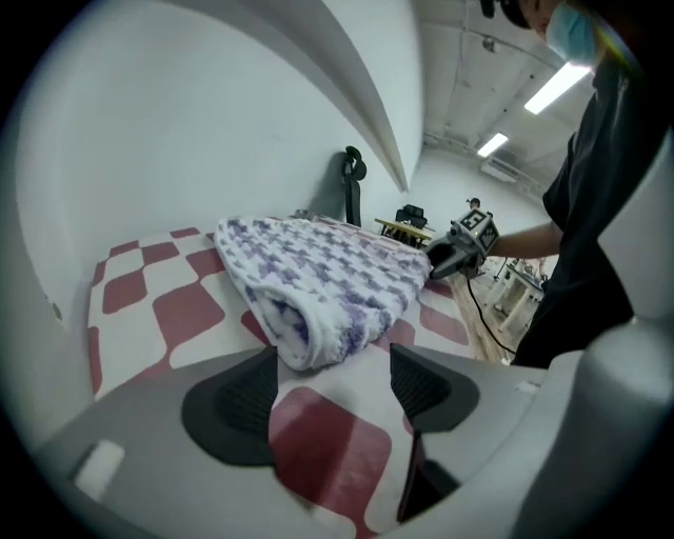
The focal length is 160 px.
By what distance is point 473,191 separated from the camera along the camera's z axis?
10.183 ft

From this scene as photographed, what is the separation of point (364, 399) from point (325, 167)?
3.024 ft

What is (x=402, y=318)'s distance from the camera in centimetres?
20.4

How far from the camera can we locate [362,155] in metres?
1.061

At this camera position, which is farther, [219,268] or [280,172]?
[280,172]

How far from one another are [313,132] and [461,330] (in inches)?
33.08

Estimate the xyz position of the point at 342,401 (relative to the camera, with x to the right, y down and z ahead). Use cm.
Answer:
(0.5, 9.9, 9.9)

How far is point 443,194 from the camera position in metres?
3.422

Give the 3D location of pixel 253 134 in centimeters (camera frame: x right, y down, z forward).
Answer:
(-25.5, -41.5, 36.5)

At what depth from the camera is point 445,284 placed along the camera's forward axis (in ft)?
1.153

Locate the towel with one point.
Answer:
[317,285]

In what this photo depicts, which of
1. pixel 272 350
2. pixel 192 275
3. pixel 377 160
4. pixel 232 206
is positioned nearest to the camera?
pixel 272 350

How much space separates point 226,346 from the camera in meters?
0.113

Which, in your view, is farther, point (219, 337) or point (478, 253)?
point (478, 253)

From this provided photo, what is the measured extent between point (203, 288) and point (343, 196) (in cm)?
108.7

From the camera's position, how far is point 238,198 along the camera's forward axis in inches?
16.92

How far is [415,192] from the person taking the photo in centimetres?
369.7

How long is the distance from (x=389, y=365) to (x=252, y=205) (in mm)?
580
